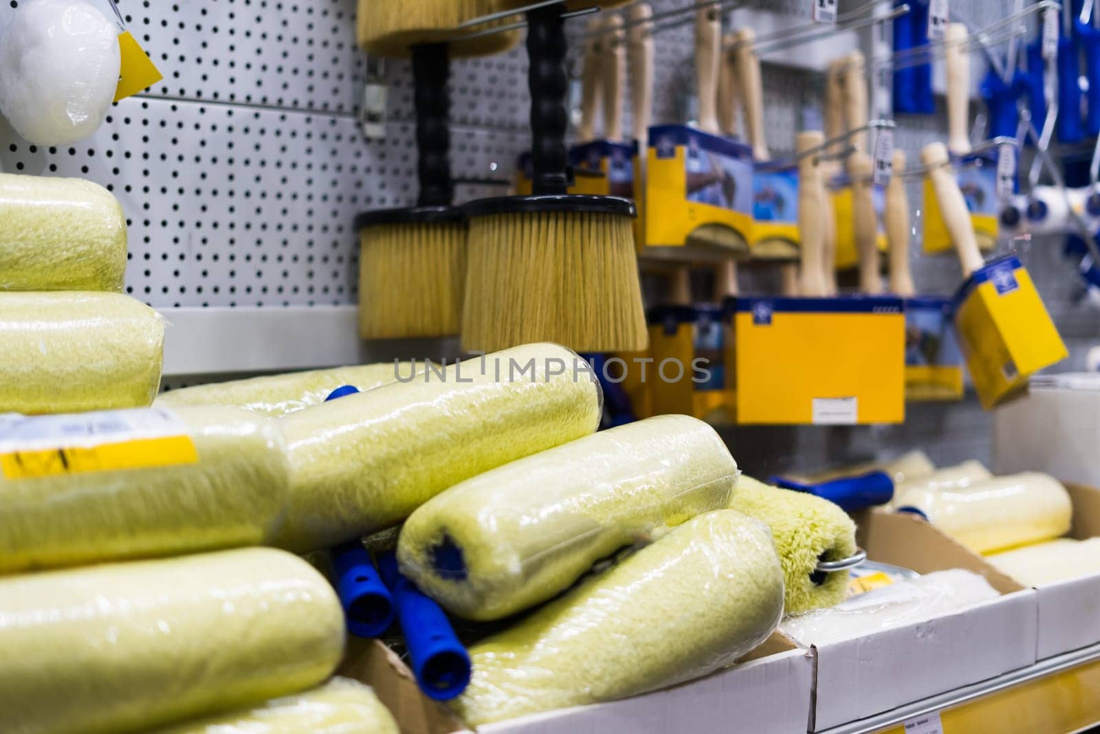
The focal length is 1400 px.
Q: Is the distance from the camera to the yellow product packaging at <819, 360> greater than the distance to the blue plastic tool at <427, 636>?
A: yes
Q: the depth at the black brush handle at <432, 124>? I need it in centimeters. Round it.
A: approx. 117 cm
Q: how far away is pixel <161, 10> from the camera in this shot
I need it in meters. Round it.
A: approx. 1.12 m
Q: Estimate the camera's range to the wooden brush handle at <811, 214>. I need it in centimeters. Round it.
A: approx. 133 cm
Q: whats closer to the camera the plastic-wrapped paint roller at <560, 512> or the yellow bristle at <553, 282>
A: the plastic-wrapped paint roller
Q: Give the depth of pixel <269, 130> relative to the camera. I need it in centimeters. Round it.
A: approx. 118 cm
